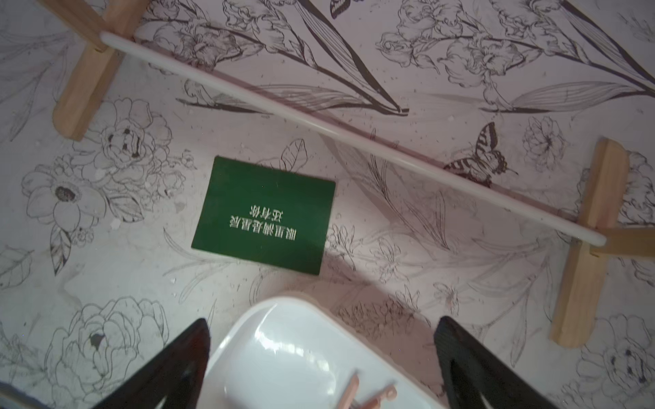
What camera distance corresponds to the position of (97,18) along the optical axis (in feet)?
0.802

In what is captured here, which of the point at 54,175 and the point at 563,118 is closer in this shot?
the point at 54,175

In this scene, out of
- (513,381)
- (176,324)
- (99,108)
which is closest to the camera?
(513,381)

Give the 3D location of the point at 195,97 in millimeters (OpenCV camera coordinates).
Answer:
(-149, -114, 273)

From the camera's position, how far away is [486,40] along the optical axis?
0.949 ft

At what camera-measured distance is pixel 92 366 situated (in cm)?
24.0

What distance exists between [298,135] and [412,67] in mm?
162

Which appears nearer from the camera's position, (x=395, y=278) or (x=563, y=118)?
(x=395, y=278)

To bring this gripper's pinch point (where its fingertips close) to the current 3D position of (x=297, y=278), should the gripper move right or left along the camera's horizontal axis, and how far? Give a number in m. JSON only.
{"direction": "left", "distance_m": 0.027}

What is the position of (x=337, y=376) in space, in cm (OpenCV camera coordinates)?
(1.7, 17.5, 24.4)

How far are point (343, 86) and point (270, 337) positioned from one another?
280 millimetres

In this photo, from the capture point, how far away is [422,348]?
0.250 metres

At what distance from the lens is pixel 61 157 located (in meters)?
0.262

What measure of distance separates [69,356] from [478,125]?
20.23 inches

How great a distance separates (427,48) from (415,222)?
20.2 centimetres

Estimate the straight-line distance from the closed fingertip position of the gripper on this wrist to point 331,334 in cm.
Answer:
17.4

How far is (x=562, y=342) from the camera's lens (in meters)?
0.243

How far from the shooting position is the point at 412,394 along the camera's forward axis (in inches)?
9.46

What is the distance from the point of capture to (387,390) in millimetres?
240

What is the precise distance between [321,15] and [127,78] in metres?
0.245

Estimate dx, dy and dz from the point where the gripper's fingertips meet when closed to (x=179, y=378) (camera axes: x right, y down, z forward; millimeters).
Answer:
(-49, 6, -17)

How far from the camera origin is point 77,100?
25.7cm

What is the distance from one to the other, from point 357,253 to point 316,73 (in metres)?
0.205

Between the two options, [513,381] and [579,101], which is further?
[579,101]

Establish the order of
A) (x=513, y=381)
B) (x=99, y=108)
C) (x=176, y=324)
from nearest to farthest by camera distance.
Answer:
1. (x=513, y=381)
2. (x=176, y=324)
3. (x=99, y=108)

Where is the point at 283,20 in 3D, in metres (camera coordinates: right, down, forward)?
(-0.048, -0.208, 0.286)

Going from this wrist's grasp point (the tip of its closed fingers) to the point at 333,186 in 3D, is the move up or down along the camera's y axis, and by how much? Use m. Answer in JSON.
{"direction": "up", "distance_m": 0.066}
